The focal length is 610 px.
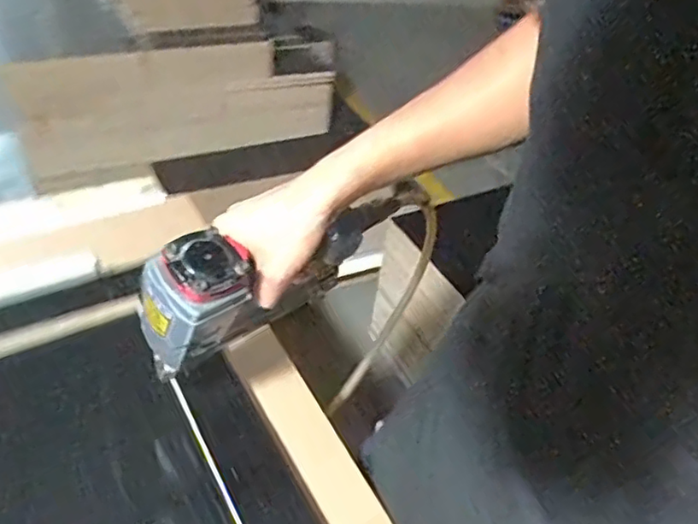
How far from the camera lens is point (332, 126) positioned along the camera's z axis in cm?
178.1

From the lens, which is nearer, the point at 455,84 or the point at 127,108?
the point at 455,84

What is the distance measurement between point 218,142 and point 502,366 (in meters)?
1.38

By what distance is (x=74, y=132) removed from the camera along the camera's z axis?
1350 mm

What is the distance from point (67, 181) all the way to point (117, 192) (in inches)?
25.23

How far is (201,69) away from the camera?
1.40m

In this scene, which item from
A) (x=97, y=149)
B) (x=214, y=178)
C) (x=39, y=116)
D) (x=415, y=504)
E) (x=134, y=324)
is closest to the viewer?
(x=415, y=504)

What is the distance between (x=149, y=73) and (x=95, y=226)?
0.65 metres

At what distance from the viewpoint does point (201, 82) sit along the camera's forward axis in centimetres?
141.8

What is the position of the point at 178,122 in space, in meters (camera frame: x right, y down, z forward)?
(-0.414, -0.339, 1.469)

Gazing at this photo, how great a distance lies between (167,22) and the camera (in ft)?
4.76

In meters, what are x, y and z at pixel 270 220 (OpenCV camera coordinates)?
(-0.061, -0.032, 0.468)

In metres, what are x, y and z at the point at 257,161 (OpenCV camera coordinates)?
(-0.249, -0.276, 1.649)

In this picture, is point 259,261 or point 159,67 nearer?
point 259,261

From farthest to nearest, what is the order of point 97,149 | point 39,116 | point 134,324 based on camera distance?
point 97,149
point 39,116
point 134,324

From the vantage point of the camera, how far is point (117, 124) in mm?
1393

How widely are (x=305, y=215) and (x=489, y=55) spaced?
18.4 centimetres

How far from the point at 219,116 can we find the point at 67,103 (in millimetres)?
353

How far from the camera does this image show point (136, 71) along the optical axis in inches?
52.52

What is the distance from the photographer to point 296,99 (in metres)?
1.57

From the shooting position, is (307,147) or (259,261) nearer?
(259,261)

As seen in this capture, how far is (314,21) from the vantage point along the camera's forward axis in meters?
2.68

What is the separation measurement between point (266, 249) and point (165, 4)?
3.819ft
